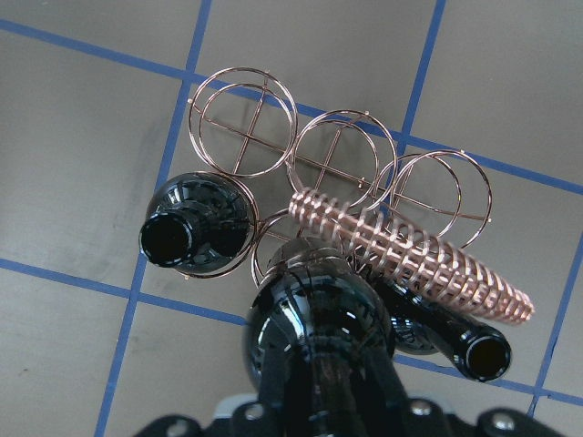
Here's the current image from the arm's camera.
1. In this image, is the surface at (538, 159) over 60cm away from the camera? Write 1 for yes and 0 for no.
0
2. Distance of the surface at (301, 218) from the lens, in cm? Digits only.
14.8
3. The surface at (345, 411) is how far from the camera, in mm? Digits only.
121
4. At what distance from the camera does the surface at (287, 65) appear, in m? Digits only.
0.439
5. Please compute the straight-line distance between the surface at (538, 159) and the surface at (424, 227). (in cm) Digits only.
14.8
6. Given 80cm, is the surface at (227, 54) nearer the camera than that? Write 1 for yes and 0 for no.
1
